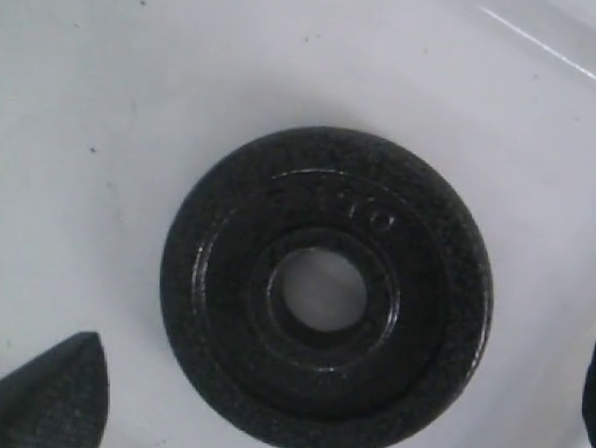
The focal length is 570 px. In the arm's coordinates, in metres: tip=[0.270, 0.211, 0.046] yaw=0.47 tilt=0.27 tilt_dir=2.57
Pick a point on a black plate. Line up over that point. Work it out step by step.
Black plate: at (324, 291)
Going straight down, the gripper lands at: (369, 317)
Error right in the picture ~ -0.015 m
Error up in the picture ~ 0.003 m
Picture right, in the arm's axes = (cos(yaw), sin(yaw)) = (cos(0.47), sin(0.47)) = (0.892, 0.453)
Picture up, in the arm's axes = (-sin(yaw), cos(yaw)) = (-0.453, 0.892)
Move = error right * picture right + error up * picture up = -0.015 * (0.892, 0.453) + 0.003 * (-0.453, 0.892) = (-0.015, -0.004) m
Goal = tip + move = (0.270, 0.211) + (-0.015, -0.004) = (0.255, 0.207) m
Distance to move = sqrt((-0.015)**2 + (-0.004)**2) = 0.016 m
Lined up before the move (within 0.02 m)? 0.016 < 0.02, so yes
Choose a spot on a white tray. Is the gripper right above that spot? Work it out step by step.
White tray: at (125, 94)
Going straight down, the gripper lands at: (369, 317)
Error right in the picture ~ -0.078 m
Error up in the picture ~ 0.061 m
Picture right, in the arm's axes = (cos(yaw), sin(yaw)) = (cos(0.47), sin(0.47)) = (0.892, 0.453)
Picture up, in the arm's axes = (-sin(yaw), cos(yaw)) = (-0.453, 0.892)
Move = error right * picture right + error up * picture up = -0.078 * (0.892, 0.453) + 0.061 * (-0.453, 0.892) = (-0.097, 0.019) m
Goal = tip + move = (0.270, 0.211) + (-0.097, 0.019) = (0.173, 0.230) m
Distance to move = sqrt((-0.097)**2 + 0.019**2) = 0.099 m
Lined up (within 0.02 m)? 0.099 >= 0.02, so no
